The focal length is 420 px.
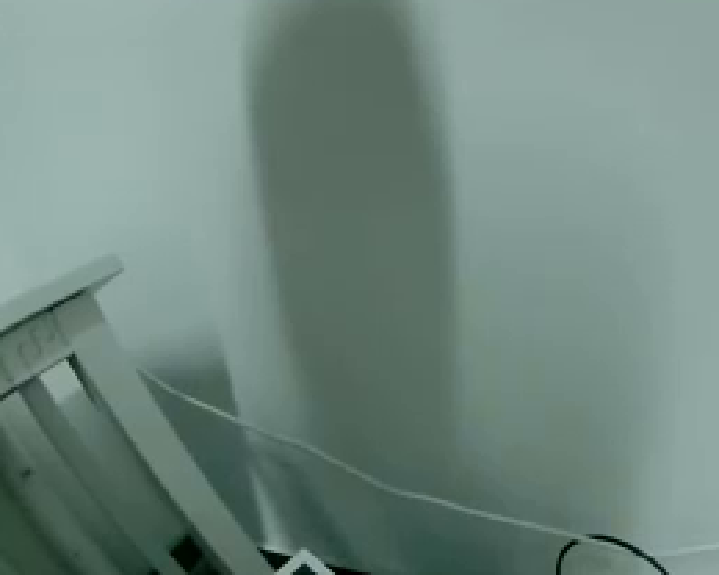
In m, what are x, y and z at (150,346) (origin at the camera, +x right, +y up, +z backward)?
(-0.363, -0.090, -0.697)

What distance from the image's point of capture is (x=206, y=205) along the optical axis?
513 millimetres

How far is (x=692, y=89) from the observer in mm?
244

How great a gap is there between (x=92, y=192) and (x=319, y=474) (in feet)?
1.860

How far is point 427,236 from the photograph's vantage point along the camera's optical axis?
0.388 metres

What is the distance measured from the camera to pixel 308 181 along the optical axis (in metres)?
0.432

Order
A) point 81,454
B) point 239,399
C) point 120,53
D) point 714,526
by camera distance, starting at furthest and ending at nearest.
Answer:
point 81,454 > point 239,399 > point 120,53 > point 714,526

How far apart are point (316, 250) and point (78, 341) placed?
0.266 metres

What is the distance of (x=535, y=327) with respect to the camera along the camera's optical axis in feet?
1.191

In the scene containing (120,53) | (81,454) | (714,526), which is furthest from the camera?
(81,454)

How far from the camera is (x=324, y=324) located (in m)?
0.487

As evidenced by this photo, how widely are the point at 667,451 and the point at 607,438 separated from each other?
6.4cm

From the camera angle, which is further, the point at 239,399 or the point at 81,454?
the point at 81,454

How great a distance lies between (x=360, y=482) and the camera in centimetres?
56.8

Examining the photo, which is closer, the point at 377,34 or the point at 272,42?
the point at 377,34

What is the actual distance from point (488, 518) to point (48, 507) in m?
0.906

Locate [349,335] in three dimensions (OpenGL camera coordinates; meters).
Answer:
(-0.011, -0.054, -0.473)

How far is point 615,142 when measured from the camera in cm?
28.4

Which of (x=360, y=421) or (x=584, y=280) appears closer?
(x=584, y=280)

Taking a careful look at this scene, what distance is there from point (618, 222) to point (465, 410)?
24.6 cm

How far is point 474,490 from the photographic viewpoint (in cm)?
46.4

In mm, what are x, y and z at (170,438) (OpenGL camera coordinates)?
(-223, -164, -445)

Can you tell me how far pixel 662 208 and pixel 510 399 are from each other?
230 millimetres
